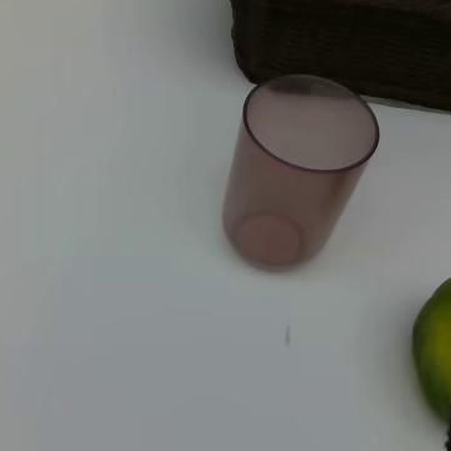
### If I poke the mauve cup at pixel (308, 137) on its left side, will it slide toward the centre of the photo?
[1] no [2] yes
1

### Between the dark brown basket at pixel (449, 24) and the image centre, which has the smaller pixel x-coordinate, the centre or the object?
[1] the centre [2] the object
1

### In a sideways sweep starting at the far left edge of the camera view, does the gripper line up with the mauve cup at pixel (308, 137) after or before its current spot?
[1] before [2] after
2

